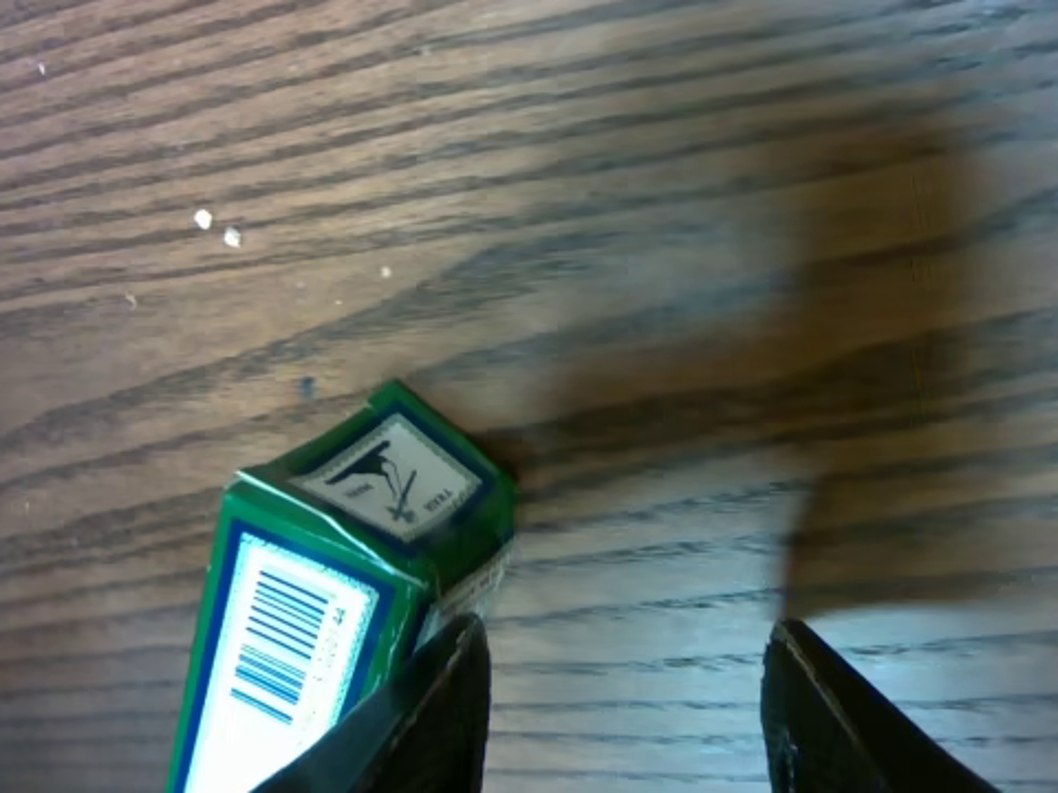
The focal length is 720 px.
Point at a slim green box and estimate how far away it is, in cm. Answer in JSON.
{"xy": [366, 525], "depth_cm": 8.7}
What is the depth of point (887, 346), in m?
0.089
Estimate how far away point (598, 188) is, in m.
0.093
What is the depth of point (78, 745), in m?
0.159
